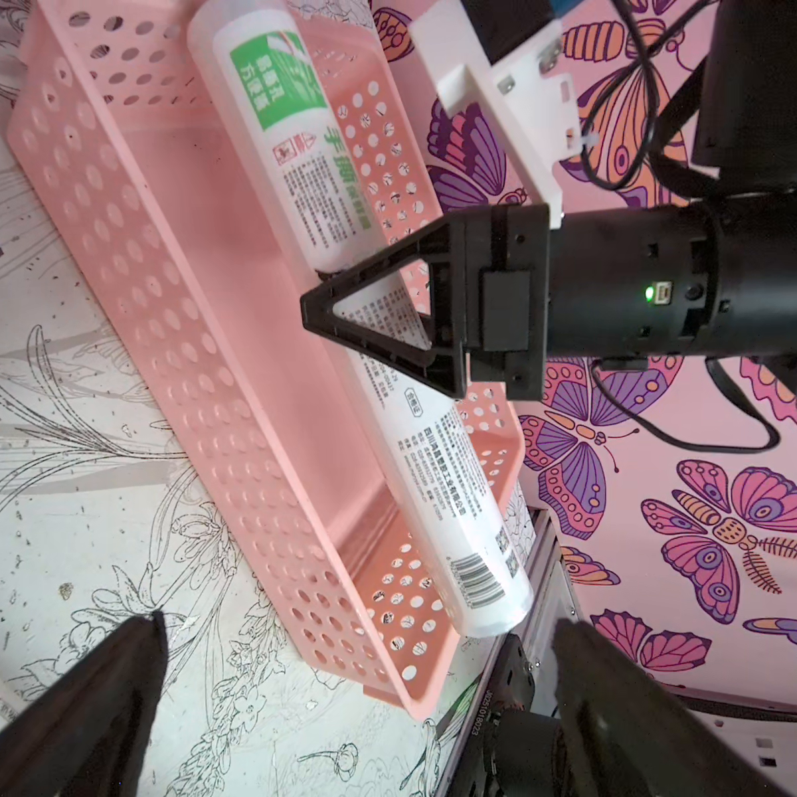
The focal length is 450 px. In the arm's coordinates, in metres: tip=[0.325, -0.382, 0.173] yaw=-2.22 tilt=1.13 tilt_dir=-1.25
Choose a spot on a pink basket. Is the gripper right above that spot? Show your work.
Pink basket: at (119, 139)
Going straight down, the gripper lands at: (76, 610)
Gap right in the image ~ -0.045 m (measured in the arm's xy plane; from this camera angle, the point appears right of the landing spot)
Gap up in the image ~ 0.157 m
Image right, in the arm's axes = (cos(yaw), sin(yaw)) = (cos(-2.22), sin(-2.22)) = (-0.605, -0.797)
Image up, in the arm's axes = (-sin(yaw), cos(yaw)) = (0.797, -0.605)
Move = gap right * image right + gap up * image up = -0.045 * (-0.605, -0.797) + 0.157 * (0.797, -0.605) = (0.152, -0.059) m
Target = tip + move = (0.325, -0.382) + (0.152, -0.059) = (0.477, -0.441) m
Length of the move = sqrt(0.152**2 + (-0.059)**2) = 0.163 m
Lined up (within 0.02 m)? 0.163 >= 0.02, so no
